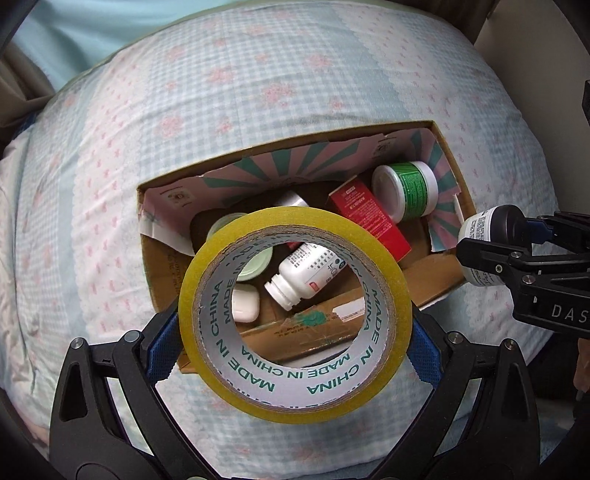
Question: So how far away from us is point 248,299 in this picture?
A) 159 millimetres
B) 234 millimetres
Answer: B

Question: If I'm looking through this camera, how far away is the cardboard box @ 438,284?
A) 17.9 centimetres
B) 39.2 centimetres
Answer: A

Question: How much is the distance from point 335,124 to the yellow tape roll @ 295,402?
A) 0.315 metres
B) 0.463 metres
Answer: A

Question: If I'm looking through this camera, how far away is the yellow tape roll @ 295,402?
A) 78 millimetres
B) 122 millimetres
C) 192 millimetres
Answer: A

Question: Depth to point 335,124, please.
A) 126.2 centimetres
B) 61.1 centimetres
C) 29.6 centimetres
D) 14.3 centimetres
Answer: C

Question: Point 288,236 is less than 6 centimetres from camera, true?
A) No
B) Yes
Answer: A

